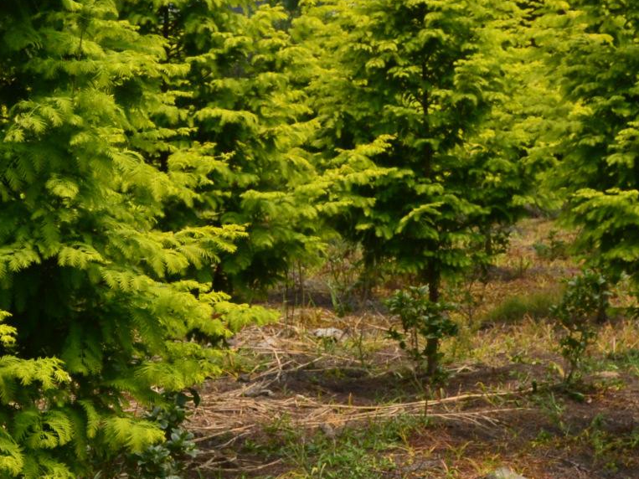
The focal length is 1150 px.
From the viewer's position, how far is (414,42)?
33.2 ft

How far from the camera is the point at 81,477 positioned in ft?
16.6

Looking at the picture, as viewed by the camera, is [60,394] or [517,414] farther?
[517,414]

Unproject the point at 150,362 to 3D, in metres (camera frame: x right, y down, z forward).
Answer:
(-0.70, 0.51, 4.74)

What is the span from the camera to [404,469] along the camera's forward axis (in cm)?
828

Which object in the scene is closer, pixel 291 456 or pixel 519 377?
pixel 291 456

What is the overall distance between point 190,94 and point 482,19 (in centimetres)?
324

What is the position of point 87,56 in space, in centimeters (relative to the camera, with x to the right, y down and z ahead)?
(-90, -71, 442)

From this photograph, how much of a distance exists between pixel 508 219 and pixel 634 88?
237 centimetres

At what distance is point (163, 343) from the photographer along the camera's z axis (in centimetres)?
464

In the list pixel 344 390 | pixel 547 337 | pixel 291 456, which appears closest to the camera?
pixel 291 456

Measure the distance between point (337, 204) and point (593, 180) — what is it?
6.75 feet

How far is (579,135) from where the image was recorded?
8.95 meters

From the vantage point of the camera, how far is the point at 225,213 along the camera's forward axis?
908 cm

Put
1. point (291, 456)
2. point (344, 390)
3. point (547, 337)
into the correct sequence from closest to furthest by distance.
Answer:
point (291, 456) → point (344, 390) → point (547, 337)

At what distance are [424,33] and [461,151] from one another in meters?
1.10

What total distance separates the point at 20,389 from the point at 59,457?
1.06 ft

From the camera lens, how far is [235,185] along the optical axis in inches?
359

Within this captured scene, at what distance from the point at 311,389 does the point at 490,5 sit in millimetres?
4044

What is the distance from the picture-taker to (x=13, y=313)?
4388 millimetres

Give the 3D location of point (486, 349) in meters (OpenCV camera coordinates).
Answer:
(1.71, 1.13, 12.01)

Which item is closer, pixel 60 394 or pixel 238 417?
pixel 60 394

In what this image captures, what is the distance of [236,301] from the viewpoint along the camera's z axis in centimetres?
1116
